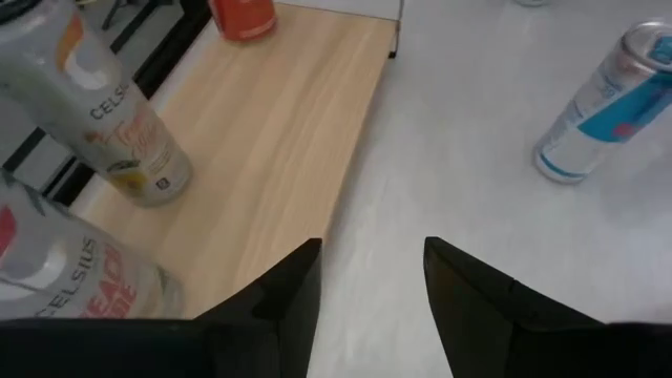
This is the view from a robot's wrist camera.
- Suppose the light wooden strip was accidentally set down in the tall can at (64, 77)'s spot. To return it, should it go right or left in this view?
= right
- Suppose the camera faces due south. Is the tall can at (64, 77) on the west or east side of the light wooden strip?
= east
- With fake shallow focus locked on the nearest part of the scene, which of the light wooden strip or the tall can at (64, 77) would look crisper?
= the tall can
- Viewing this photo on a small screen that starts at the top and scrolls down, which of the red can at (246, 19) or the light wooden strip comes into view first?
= the red can
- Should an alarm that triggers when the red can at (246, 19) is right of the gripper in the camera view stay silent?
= yes
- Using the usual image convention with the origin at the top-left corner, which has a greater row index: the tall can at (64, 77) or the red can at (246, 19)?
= the tall can
